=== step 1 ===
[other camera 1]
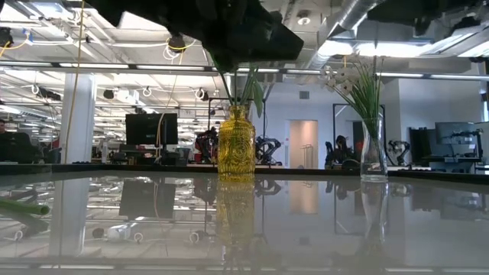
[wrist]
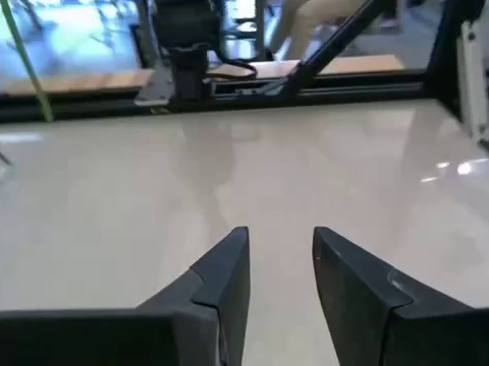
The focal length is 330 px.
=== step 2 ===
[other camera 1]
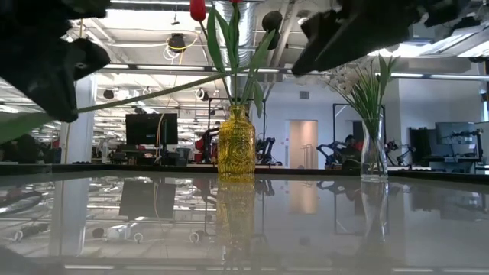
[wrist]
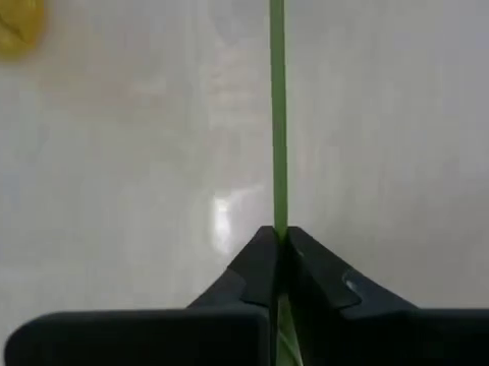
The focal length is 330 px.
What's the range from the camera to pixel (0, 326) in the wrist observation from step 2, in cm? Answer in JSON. {"estimate_cm": 20.8}
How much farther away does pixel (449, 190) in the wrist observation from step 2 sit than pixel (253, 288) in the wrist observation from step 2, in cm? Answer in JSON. {"estimate_cm": 10.3}
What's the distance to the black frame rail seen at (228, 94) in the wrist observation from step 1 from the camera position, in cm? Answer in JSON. {"estimate_cm": 49.2}
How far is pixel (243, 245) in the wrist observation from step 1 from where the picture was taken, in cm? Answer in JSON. {"estimate_cm": 9.0}
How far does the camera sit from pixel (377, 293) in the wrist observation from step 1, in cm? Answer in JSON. {"estimate_cm": 6.3}
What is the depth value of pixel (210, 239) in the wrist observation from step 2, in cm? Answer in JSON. {"estimate_cm": 19.0}
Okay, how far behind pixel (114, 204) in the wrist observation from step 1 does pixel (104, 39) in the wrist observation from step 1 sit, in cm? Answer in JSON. {"estimate_cm": 289.6}
